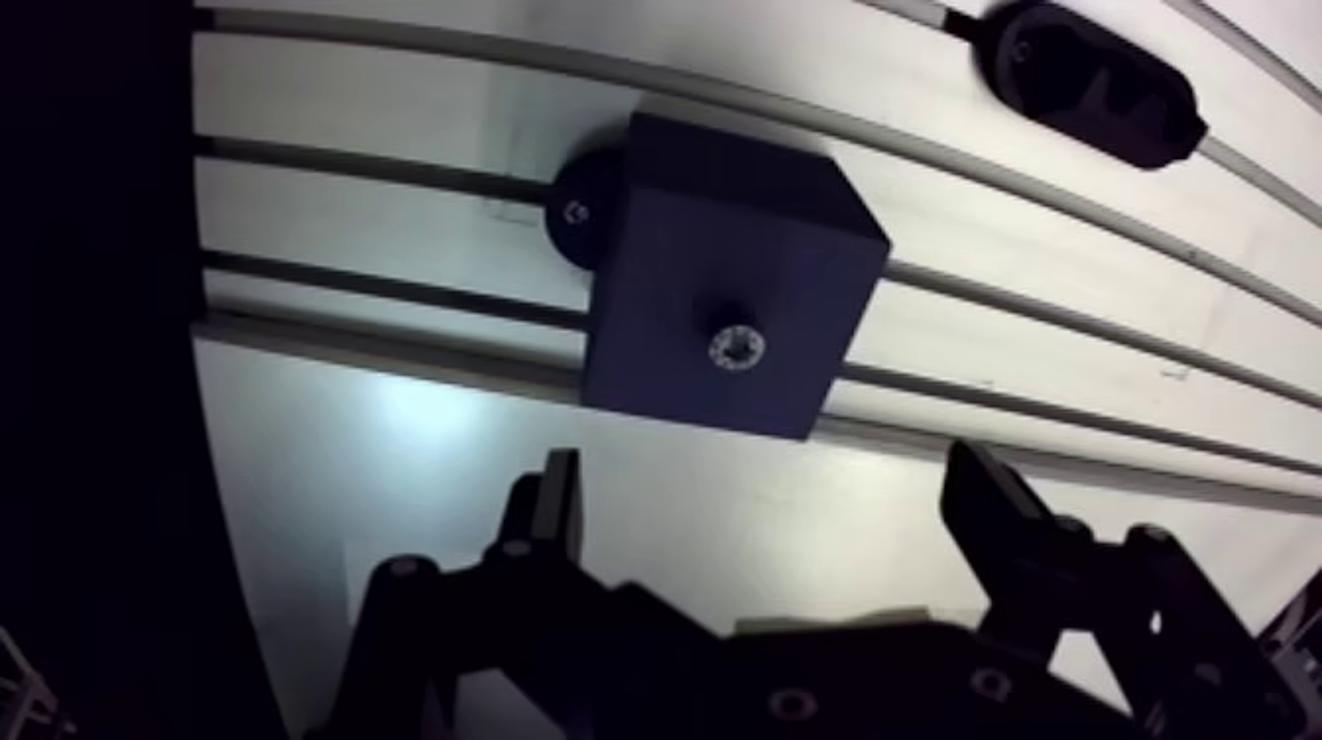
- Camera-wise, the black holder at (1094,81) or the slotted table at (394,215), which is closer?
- Closer: the black holder
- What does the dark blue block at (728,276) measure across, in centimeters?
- That'd be about 7.6 centimeters.
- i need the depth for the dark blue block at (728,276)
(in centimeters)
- Somewhere near 20.6 centimeters.
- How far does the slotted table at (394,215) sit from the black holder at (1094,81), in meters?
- My estimate is 0.251 meters.
